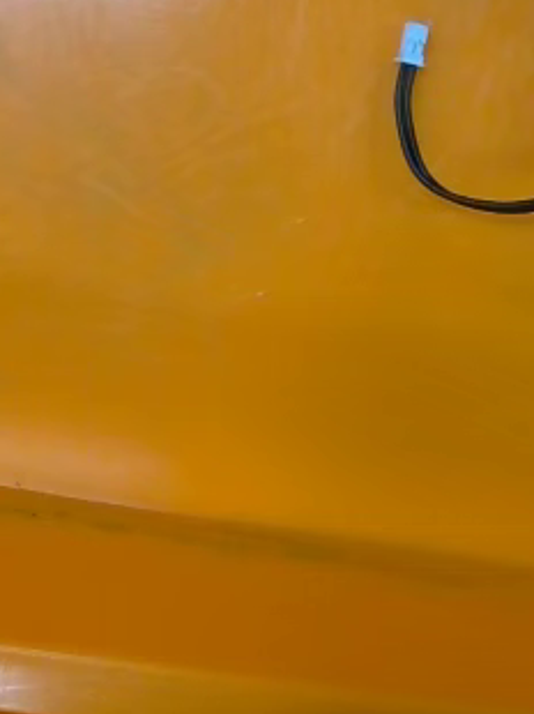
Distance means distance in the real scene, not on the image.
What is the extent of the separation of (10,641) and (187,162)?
0.110 meters

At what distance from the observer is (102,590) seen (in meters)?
0.189

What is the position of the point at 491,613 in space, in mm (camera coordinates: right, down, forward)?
(53, 60, 204)

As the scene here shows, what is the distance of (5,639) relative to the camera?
6.58 inches

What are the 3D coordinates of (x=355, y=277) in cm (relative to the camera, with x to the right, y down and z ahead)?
(2.1, -1.8, 21.5)

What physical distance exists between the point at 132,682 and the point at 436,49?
5.82 inches

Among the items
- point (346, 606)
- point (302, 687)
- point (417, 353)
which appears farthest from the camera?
point (417, 353)

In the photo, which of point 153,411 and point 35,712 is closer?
point 35,712

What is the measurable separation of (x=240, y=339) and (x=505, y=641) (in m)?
0.093

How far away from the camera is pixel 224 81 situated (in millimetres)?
208

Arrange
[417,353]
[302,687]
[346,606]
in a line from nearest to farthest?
[302,687], [346,606], [417,353]

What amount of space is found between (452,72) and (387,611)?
0.394ft

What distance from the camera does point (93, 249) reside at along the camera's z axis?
21.5 cm

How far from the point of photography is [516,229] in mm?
213

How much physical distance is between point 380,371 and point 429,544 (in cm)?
4.7

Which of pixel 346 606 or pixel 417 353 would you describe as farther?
pixel 417 353

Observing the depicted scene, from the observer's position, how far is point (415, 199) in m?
0.212

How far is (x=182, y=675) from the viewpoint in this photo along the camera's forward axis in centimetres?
16.6

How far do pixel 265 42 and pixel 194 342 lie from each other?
6.7cm

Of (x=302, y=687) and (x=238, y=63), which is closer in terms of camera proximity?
(x=302, y=687)

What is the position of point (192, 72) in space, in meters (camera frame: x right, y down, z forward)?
(-0.016, -0.061, 0.208)

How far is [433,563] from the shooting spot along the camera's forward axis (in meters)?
0.226

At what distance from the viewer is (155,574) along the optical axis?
0.199 meters
